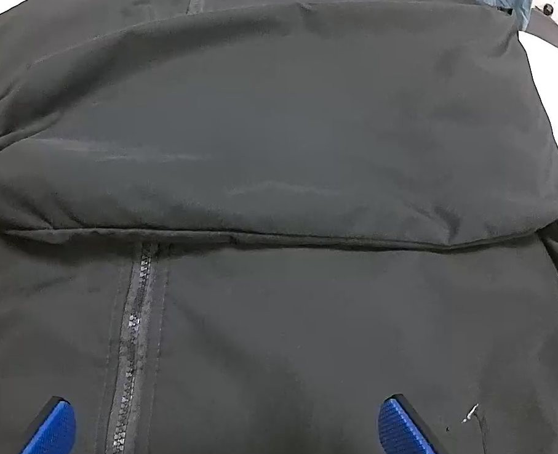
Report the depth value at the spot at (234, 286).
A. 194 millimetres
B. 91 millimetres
A
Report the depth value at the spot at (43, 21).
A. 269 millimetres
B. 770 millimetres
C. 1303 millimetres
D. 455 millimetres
A
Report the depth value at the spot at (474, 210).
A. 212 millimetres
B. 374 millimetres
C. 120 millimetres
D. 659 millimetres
A
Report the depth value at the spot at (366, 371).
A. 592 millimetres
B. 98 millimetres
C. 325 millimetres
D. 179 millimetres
D
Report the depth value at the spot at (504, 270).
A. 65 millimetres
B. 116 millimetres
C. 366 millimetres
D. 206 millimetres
D
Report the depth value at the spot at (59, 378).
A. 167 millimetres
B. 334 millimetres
A
